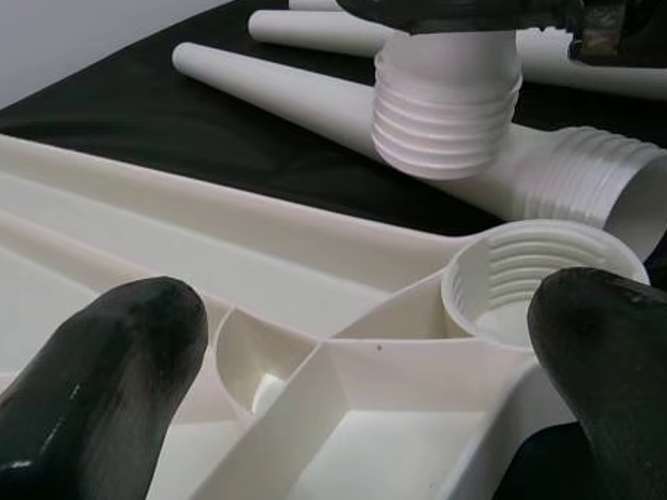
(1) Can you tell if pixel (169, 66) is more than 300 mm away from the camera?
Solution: Yes.
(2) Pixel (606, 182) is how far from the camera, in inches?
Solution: 7.2 in.
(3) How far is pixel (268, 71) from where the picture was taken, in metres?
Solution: 0.337 m.
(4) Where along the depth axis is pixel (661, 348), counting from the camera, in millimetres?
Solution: 71 mm.
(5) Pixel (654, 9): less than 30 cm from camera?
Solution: Yes.
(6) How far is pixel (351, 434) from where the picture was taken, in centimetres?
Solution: 15.5 cm.
